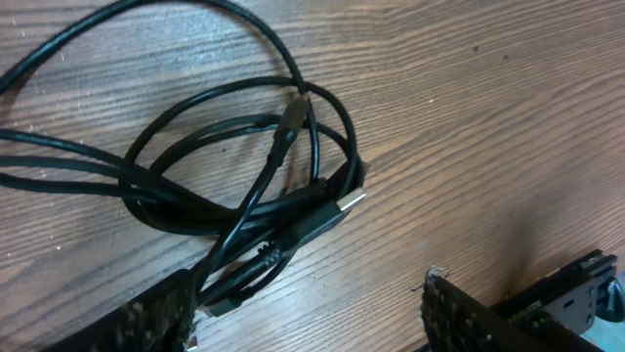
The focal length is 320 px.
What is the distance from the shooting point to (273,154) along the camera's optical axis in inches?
5.05

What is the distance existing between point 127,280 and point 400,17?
0.246m

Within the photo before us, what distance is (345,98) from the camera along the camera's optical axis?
21.6cm

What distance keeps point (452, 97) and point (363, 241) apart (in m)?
0.132

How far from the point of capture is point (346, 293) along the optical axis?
255 millimetres

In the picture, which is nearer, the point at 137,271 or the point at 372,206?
the point at 137,271

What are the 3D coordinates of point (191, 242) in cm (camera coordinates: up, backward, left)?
(-4.2, -20.2, 7.7)

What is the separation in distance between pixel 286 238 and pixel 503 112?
0.783 feet

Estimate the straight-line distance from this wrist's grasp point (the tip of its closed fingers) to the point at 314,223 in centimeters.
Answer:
3.3

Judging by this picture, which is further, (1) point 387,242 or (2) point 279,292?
(1) point 387,242

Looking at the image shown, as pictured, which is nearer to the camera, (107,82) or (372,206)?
(107,82)

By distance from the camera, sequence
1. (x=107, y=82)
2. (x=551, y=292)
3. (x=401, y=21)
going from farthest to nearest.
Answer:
(x=551, y=292) → (x=401, y=21) → (x=107, y=82)

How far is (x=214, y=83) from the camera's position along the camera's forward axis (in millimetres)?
185

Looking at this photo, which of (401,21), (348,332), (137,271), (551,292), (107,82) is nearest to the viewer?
(107,82)

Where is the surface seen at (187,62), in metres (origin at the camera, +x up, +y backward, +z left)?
(0.064, -0.177, 0.070)

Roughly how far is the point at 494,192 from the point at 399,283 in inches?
4.74

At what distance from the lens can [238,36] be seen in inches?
7.22

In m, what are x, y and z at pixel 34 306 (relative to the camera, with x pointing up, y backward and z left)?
(-0.074, -0.178, 0.158)

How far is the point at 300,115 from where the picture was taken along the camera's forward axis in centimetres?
13.9

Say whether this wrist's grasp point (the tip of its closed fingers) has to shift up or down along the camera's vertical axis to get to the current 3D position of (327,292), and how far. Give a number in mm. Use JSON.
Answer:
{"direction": "down", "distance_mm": 57}

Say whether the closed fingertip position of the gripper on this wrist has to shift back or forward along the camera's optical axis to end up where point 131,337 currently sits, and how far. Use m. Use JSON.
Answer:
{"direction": "back", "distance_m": 0.030}

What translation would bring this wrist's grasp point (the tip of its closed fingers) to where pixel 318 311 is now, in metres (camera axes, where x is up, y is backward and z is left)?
(-0.072, -0.154, -0.005)

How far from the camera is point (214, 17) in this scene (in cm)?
17.7

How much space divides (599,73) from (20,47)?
0.443 meters

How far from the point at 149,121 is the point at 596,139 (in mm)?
410

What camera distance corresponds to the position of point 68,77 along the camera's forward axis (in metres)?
0.160

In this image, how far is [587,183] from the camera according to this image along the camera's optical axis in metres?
0.336
